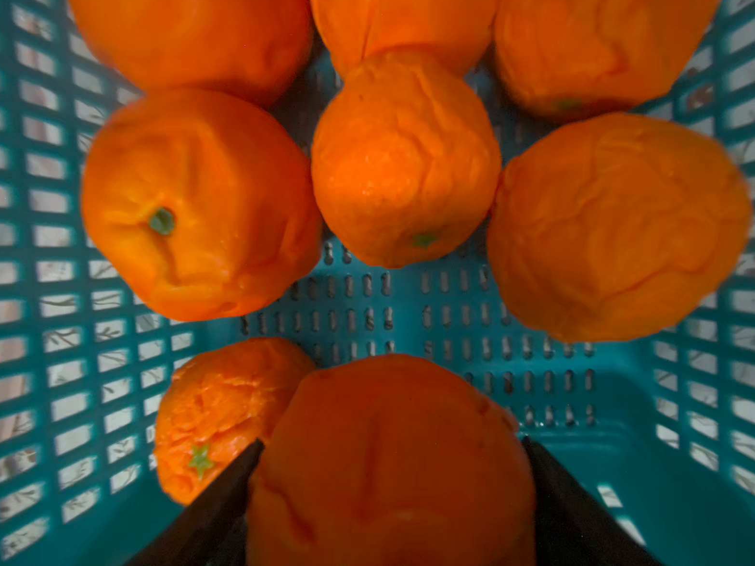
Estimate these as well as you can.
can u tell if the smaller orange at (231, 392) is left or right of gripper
left
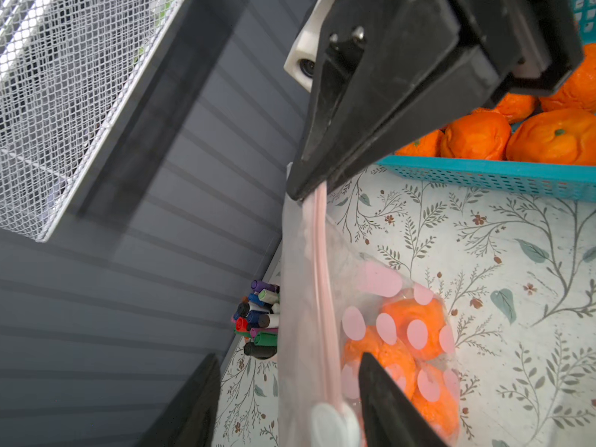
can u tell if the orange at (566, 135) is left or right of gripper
right
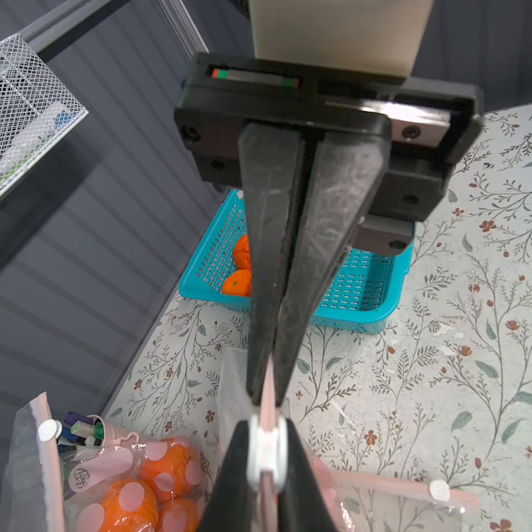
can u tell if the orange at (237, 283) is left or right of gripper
left
